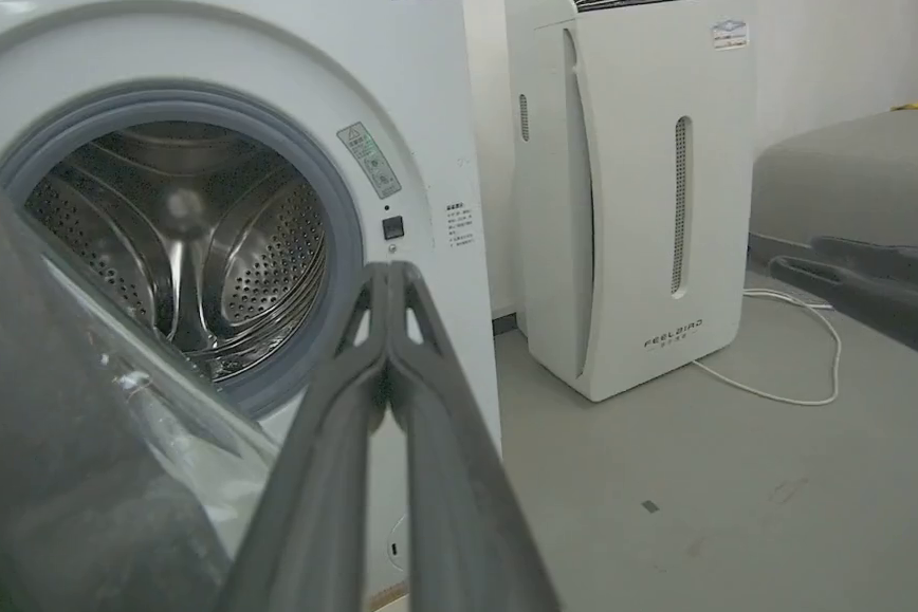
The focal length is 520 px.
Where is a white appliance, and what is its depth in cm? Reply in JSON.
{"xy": [626, 25], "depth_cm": 74.7}
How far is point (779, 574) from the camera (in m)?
0.605
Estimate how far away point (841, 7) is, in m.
1.372
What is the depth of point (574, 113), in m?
0.795
